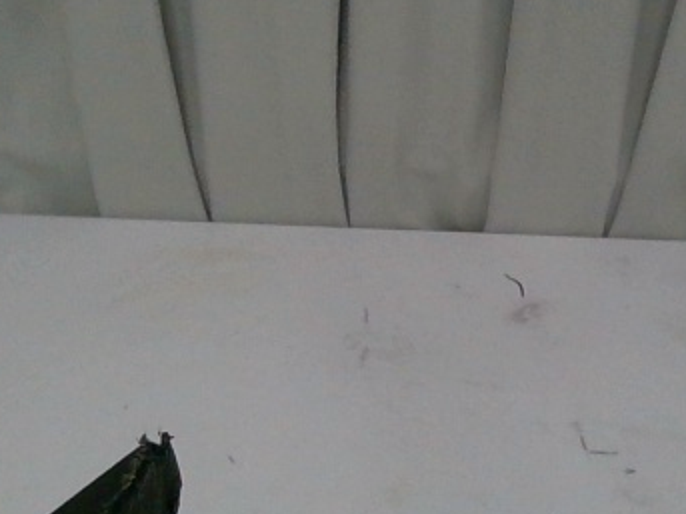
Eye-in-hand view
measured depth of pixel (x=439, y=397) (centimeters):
51.1
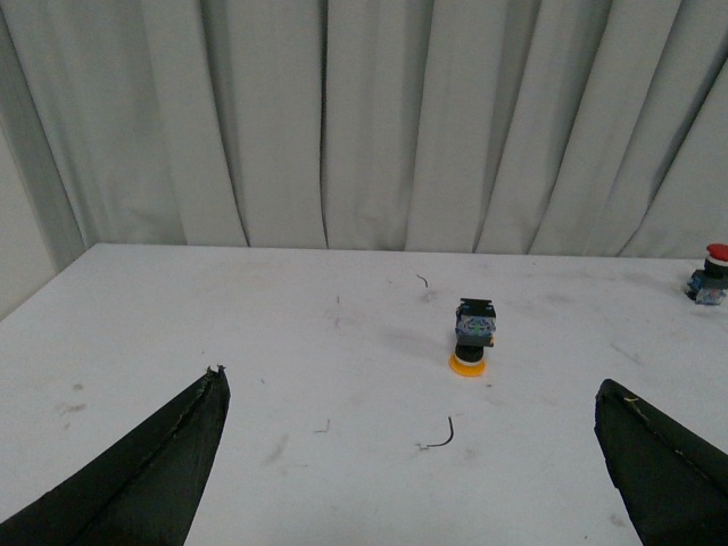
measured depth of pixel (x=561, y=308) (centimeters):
58.7
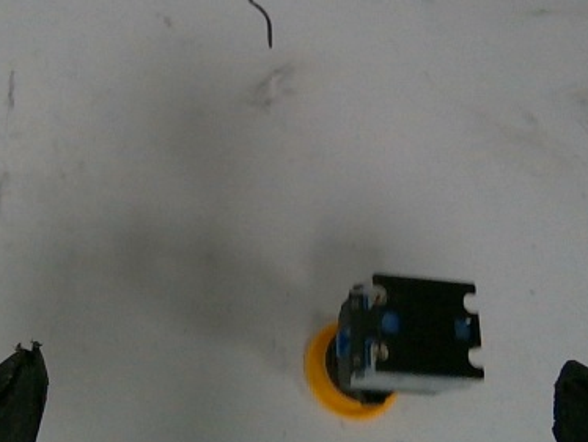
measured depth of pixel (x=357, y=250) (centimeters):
27.7
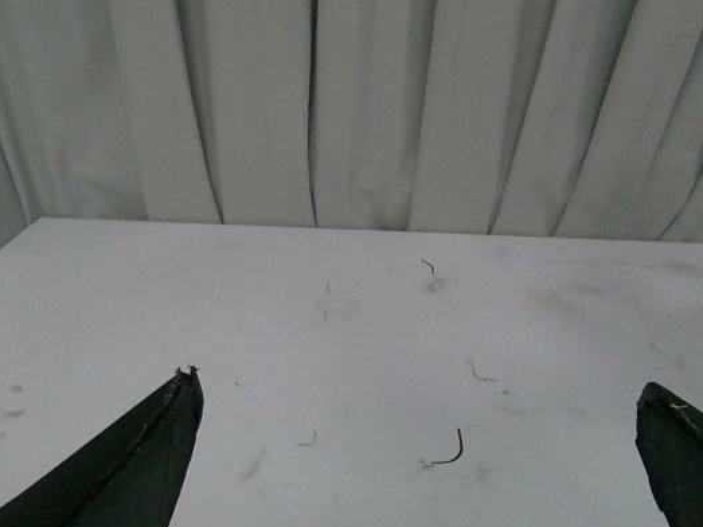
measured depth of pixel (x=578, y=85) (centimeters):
57.9
